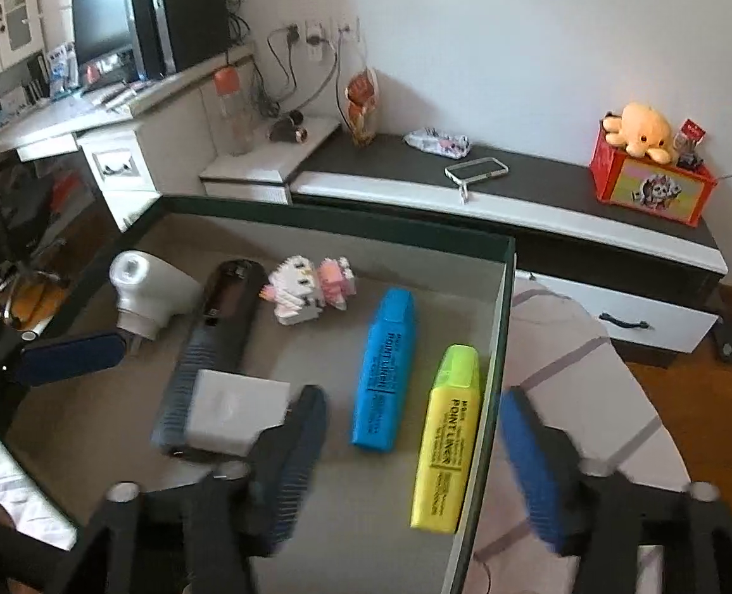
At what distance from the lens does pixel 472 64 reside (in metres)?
0.882

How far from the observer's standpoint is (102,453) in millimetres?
184

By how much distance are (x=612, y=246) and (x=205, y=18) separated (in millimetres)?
1216

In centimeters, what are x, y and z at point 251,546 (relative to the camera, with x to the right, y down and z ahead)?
(-2.4, 4.9, 6.3)

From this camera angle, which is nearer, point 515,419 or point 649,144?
point 515,419

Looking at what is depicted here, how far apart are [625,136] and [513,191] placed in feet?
1.056

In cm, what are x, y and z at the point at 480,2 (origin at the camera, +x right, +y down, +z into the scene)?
(26.5, -74.9, 74.7)

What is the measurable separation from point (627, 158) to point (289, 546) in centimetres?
96.9

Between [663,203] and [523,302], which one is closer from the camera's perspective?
[523,302]

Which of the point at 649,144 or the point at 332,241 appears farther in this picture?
the point at 649,144

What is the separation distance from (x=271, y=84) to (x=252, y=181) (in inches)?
15.98

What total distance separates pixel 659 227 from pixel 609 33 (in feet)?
1.712

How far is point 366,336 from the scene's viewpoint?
231mm

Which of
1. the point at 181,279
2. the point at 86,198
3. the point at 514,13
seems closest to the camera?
the point at 181,279

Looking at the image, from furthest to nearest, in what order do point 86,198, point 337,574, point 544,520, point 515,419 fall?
point 86,198 > point 337,574 > point 515,419 > point 544,520

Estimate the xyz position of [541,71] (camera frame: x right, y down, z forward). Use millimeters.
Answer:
(444, -599, 825)

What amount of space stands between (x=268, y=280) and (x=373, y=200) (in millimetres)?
665

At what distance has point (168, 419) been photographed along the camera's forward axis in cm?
19.0

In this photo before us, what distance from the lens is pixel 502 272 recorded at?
224mm

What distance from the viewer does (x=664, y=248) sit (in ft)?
2.324

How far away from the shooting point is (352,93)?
36.96 inches

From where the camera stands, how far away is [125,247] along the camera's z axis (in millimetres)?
250

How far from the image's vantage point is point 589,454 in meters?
0.167
